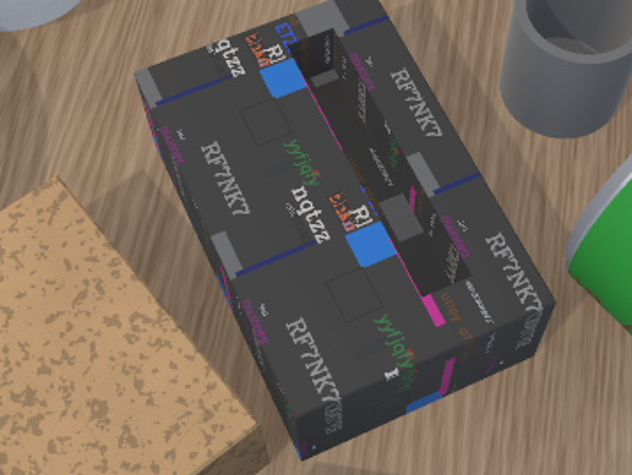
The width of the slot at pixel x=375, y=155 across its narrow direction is 1.4 centimeters.
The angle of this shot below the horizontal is 63°.
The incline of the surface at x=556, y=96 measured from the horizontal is 89°.
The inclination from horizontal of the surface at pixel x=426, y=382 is 90°.
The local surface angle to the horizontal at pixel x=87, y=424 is 0°.
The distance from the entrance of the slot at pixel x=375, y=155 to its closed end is 1.9 centimeters.
